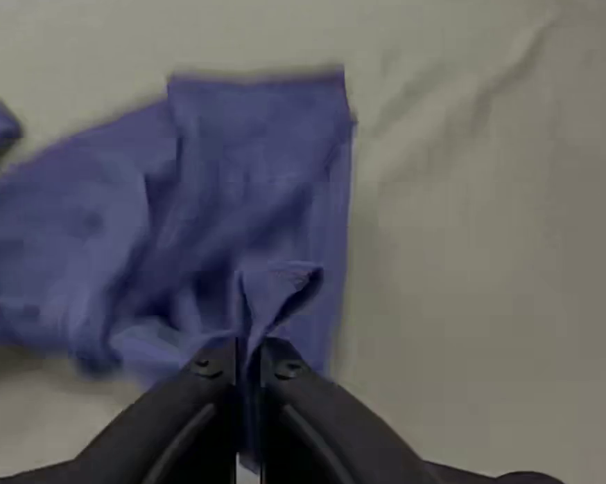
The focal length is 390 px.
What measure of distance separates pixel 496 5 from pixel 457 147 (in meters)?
0.384

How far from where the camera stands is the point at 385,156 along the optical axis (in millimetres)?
311

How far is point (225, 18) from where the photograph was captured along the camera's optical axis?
0.501 meters

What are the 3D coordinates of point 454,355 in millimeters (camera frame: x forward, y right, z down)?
(216, 88, 67)

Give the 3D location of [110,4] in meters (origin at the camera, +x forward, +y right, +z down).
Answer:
(0.612, -0.371, -0.463)

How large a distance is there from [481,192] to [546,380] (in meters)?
0.146

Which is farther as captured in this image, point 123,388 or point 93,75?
point 93,75

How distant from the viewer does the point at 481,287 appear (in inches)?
9.44

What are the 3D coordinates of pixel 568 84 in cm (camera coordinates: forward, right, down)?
(36.8, 31.3, -16.5)

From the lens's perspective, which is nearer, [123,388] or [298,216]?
[123,388]

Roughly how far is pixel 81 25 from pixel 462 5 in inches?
25.66

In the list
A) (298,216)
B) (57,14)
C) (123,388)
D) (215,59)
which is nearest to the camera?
(123,388)

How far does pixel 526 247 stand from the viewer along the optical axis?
25.4 centimetres

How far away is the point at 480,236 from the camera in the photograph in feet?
0.860

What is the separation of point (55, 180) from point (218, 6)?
0.474 metres

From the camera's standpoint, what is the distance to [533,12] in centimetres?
48.8

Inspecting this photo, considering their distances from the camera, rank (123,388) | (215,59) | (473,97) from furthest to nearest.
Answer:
1. (215,59)
2. (473,97)
3. (123,388)

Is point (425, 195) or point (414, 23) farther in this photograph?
point (414, 23)

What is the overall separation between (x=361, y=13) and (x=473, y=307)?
435mm

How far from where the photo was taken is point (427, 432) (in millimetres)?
193

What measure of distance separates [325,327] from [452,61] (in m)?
0.338

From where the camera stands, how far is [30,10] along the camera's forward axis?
2.299 feet

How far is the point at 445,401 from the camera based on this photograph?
202 mm
